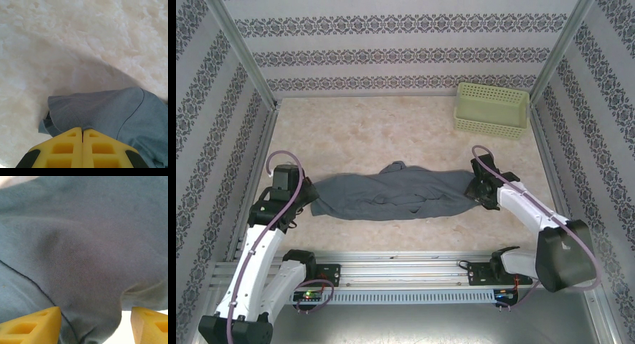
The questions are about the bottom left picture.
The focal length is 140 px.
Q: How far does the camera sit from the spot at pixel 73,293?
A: The depth is 12 centimetres.
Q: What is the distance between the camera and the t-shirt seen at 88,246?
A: Estimated at 12 centimetres.
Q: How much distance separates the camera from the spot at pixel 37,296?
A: Roughly 13 centimetres.
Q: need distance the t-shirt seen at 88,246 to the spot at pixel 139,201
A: Approximately 6 centimetres.
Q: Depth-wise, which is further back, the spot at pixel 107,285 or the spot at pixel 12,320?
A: It's the spot at pixel 107,285.
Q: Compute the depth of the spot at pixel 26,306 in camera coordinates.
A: About 14 centimetres from the camera.
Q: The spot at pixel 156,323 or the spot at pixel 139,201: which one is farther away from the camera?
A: the spot at pixel 139,201
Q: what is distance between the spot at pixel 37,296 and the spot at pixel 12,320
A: My estimate is 6 centimetres.
